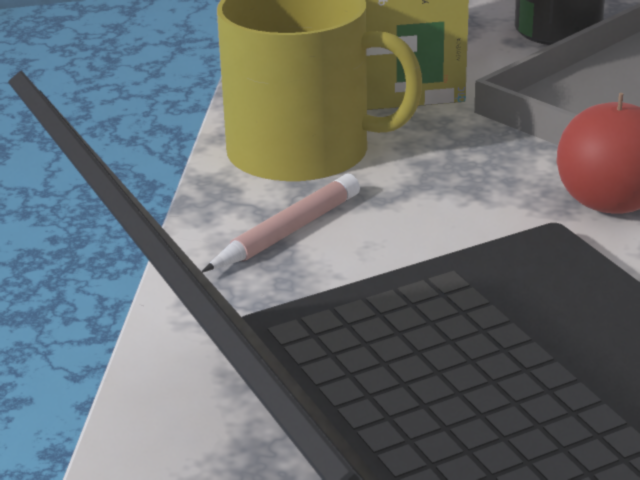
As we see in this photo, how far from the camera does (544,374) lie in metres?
0.673

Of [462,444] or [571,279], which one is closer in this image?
[462,444]

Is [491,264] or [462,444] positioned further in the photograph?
[491,264]

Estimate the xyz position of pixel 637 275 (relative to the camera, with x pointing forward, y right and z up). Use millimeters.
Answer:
(769, 174, -20)

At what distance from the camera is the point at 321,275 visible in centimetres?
77.7

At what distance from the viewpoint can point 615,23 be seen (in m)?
1.025

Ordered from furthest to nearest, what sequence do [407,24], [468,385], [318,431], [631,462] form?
[407,24] → [468,385] → [631,462] → [318,431]

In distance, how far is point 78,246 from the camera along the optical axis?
8.292ft

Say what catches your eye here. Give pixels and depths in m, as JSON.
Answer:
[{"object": "marker", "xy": [286, 222], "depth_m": 0.806}]

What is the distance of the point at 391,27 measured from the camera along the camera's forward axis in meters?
0.926

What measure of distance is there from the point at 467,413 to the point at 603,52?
0.453 metres

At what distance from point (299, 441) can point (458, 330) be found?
32.4 centimetres

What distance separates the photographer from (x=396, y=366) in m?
0.681

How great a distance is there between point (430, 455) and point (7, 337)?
175.6cm

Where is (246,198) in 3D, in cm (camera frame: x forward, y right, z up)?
(85.4, -4.5, 2.5)

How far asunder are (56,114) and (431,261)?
0.266 meters

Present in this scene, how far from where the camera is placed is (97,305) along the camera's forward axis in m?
2.361

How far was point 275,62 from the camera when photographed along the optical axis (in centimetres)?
83.1
